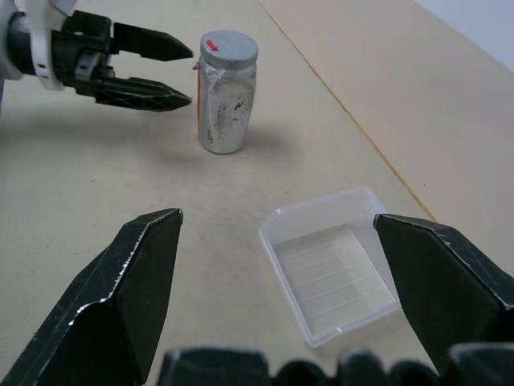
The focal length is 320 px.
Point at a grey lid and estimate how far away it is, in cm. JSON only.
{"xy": [238, 50], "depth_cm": 26.0}
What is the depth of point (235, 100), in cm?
28.1
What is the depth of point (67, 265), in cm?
23.4
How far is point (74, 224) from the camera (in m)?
0.255
